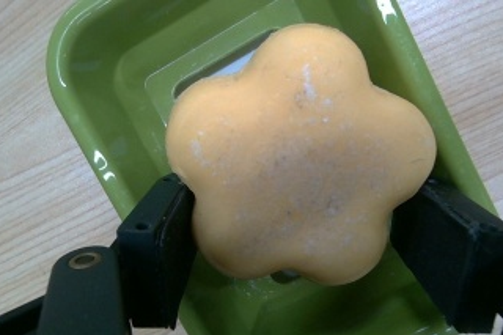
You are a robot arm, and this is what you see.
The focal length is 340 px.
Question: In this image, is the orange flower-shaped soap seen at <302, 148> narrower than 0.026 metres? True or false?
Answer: False.

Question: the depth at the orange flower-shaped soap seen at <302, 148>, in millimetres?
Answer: 71 millimetres.

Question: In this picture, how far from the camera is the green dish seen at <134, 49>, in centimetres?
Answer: 11.4 centimetres.

